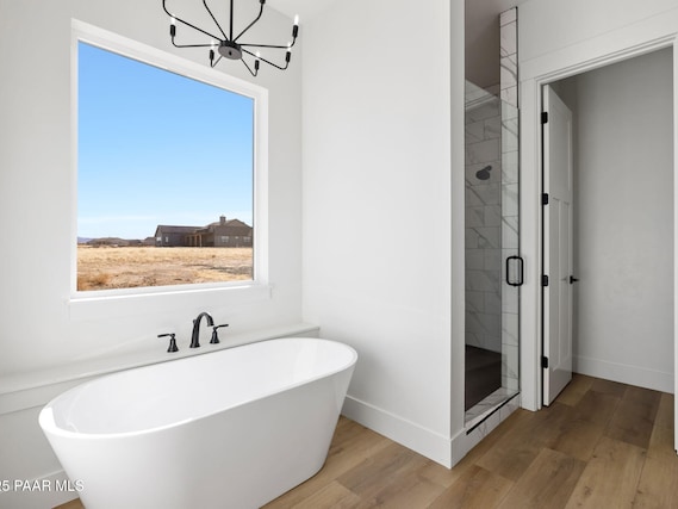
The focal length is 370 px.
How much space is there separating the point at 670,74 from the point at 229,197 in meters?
3.64

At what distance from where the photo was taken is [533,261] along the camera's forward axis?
8.84 feet

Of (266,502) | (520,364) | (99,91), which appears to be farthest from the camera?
(520,364)

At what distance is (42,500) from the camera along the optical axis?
1752mm

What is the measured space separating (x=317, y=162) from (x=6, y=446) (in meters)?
2.38

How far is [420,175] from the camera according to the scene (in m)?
2.21

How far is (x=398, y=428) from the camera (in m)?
2.33

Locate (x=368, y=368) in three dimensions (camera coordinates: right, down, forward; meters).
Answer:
(0.21, 0.79, 2.56)

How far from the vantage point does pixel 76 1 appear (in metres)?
2.02

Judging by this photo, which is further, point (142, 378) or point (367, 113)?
point (367, 113)

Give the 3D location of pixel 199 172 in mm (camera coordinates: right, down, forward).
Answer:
(-989, -586, 2670)

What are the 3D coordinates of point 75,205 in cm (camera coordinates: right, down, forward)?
(-147, -27, 211)

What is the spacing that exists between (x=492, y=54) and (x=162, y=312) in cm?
364

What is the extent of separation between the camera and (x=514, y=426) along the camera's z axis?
2.49 m

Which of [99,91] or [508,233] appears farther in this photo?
[508,233]

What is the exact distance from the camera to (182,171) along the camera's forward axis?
2590mm

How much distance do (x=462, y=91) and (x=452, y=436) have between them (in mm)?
1961

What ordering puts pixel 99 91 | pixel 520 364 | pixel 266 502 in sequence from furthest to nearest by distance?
pixel 520 364 → pixel 99 91 → pixel 266 502

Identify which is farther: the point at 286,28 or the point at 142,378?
the point at 286,28

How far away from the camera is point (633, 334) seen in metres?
3.13

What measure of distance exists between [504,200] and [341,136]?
4.41ft

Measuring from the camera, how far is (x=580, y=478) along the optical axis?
1917mm

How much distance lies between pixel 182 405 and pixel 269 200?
151 centimetres
